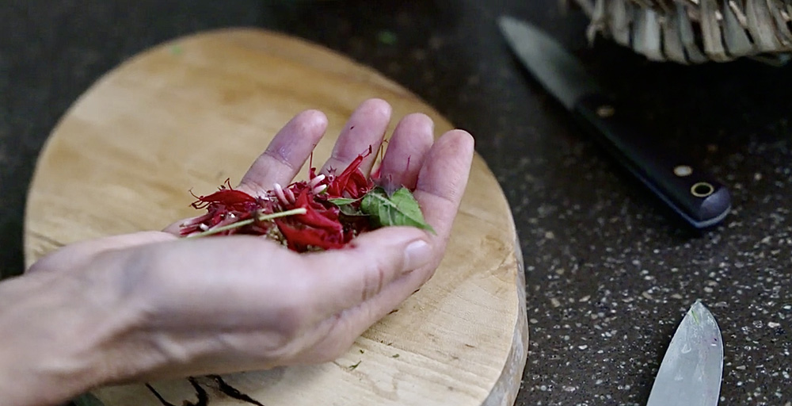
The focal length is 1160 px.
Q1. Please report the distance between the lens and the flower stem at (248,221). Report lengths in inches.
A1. The camera is 21.4 inches from the flower stem at (248,221).

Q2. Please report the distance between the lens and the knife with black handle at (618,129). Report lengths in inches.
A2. The camera is 26.6 inches from the knife with black handle at (618,129).

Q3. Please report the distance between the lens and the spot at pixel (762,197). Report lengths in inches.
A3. The camera is 26.0 inches from the spot at pixel (762,197).

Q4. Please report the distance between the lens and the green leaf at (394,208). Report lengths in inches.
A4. The camera is 21.5 inches from the green leaf at (394,208).

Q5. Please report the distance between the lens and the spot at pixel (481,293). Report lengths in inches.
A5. The camera is 22.7 inches from the spot at pixel (481,293).

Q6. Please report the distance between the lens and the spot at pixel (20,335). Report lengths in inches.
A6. The camera is 19.5 inches from the spot at pixel (20,335).

